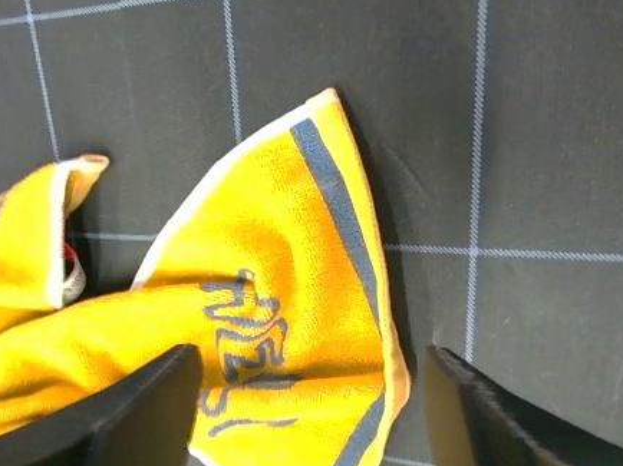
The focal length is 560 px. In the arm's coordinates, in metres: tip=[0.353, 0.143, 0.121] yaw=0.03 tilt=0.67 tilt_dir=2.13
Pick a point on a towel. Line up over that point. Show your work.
Towel: pixel (264, 273)
Where the gripper would land: (404, 267)
Offset right in the image ≈ -0.058 m
Offset up in the image ≈ -0.004 m
Image right, in the arm's axes = (cos(yaw), sin(yaw)) = (cos(0.03), sin(0.03)) = (1.000, 0.030)
Image up, in the arm's axes = (-sin(yaw), cos(yaw)) = (-0.030, 1.000)
Move = offset right × image right + offset up × image up = -0.058 × (1.000, 0.030) + (-0.004) × (-0.030, 1.000) = (-0.058, -0.006) m
Target = tip + move = (0.353, 0.143) + (-0.058, -0.006) = (0.295, 0.137) m
Distance to move = √((-0.058)² + (-0.006)²) = 0.058 m
Lined up already (within 0.02 m)? 0.058 ≥ 0.02, so no
